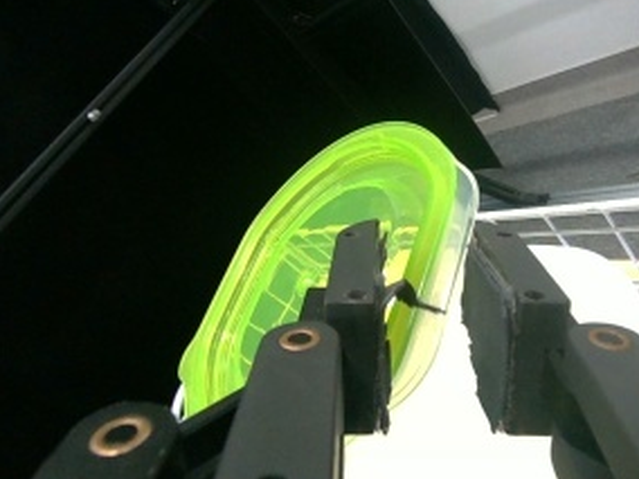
### Camera distance of the surface at 392,16?
Options: 1.1 metres | 0.5 metres
1.1 metres

### Which sits in front relative to the camera, the surface at 25,372 or the surface at 363,100?
Options: the surface at 25,372 | the surface at 363,100
the surface at 25,372

### Taking the surface at 248,43 as the closer one, how much farther is the surface at 543,25?
Options: 0.3 metres | 0.7 metres | 0.1 metres
0.3 metres

### Check whether the surface at 259,57 lies at a greater depth than the surface at 1,23.
Options: No | Yes
Yes

